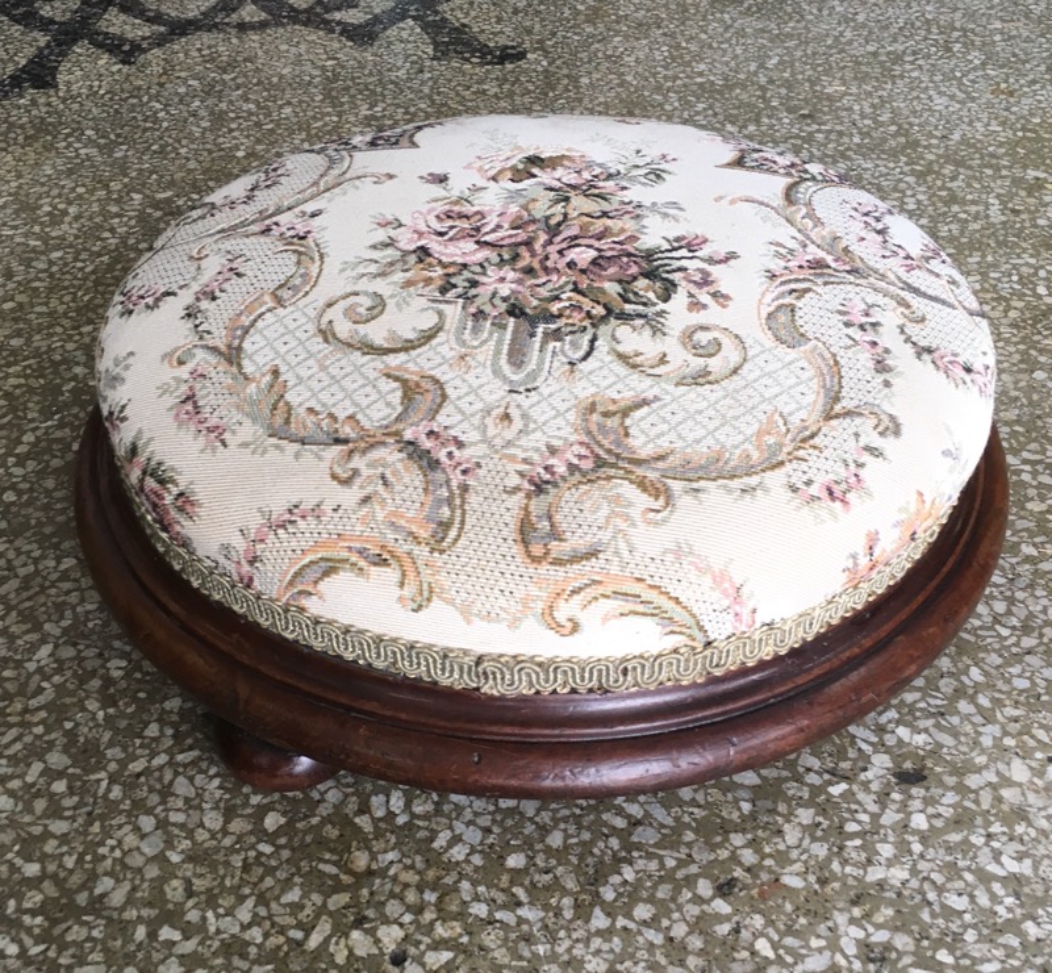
is the upholstered footstool at (538, 459) over 50 cm wide
(yes/no)
No.
From this vantage point, how far off is the upholstered footstool at (538, 459)?
63.8 cm.
Could you estimate how far the bun foot at (267, 761) is from the camera?
70.9 cm.
What's the straight distance from the wooden base at (524, 727) over to the upholstered footstool at (538, 459)?
9.8 cm.
